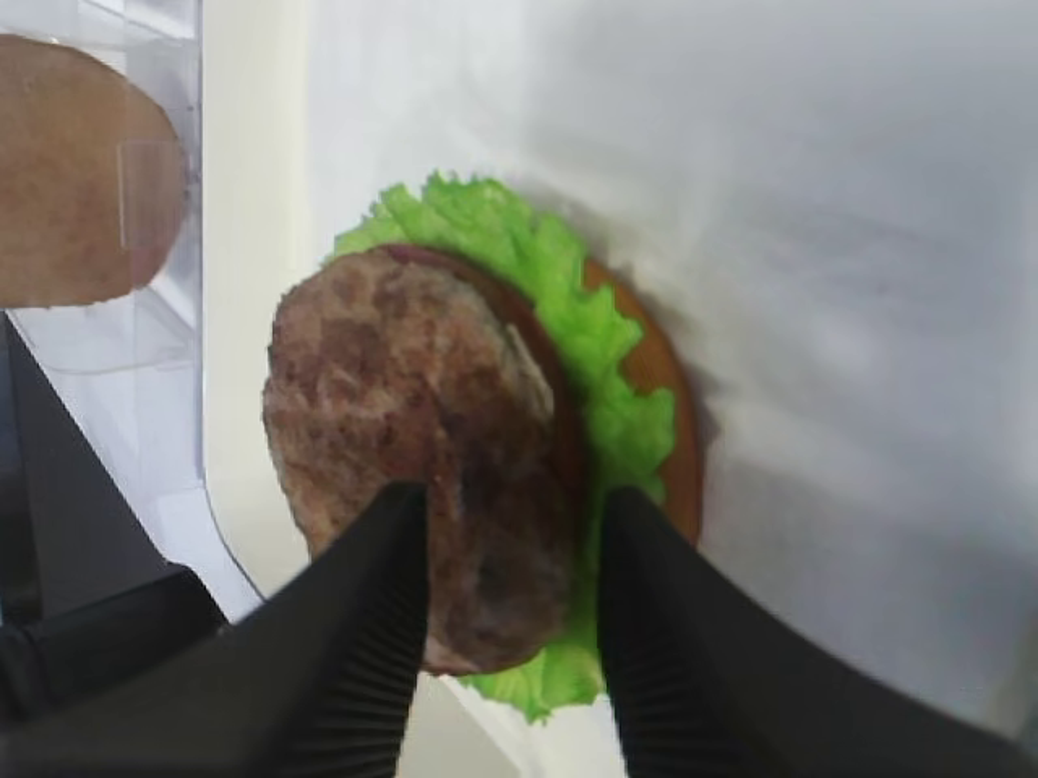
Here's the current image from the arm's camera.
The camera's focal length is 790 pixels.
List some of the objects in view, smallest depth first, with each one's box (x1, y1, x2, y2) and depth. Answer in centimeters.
- white cutting board: [204, 0, 1038, 734]; 12.1 cm
- green lettuce leaf: [328, 173, 675, 723]; 13.5 cm
- brown bun slice: [584, 259, 702, 543]; 13.7 cm
- brown bun slice: [0, 34, 187, 308]; 28.1 cm

